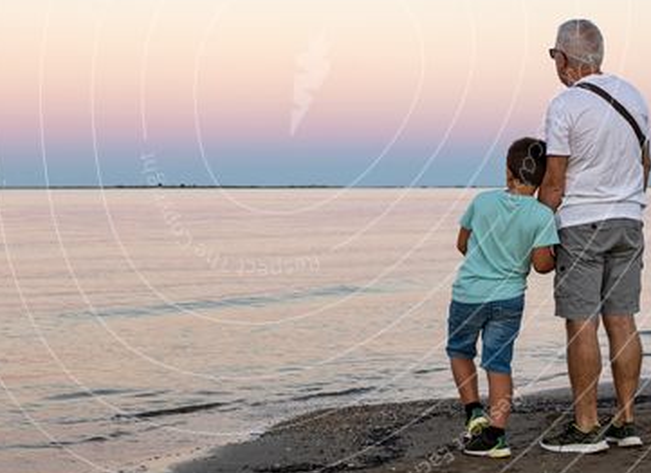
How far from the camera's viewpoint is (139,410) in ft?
50.1

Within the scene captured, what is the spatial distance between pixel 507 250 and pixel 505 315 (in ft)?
1.61

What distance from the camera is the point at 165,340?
22126 millimetres

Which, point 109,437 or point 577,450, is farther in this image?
point 109,437

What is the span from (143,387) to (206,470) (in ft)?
18.6

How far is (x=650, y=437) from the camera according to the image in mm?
10370

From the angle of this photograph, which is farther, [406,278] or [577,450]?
[406,278]

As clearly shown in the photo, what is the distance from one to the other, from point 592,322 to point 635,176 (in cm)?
109

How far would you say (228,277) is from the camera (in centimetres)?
3664

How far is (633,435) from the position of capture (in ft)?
32.4

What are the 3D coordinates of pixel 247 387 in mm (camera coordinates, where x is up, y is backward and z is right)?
(-1927, -16912, -999)

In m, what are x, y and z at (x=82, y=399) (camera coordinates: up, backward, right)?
(-1.99, -16.10, -2.98)

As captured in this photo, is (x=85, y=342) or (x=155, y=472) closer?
(x=155, y=472)

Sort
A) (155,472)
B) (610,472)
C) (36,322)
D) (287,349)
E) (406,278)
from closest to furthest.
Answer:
(610,472)
(155,472)
(287,349)
(36,322)
(406,278)

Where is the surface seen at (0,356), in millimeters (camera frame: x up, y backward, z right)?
(-1819, -19939, -4944)

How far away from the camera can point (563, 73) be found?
9.58m

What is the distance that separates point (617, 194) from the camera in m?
9.31

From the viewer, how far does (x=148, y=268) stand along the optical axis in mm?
40290

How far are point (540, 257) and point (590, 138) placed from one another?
93cm

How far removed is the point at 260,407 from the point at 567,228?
6.75m

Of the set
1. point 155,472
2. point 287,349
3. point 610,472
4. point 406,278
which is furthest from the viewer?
point 406,278

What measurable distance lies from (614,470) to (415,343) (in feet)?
38.6

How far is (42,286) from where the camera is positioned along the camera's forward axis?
108ft
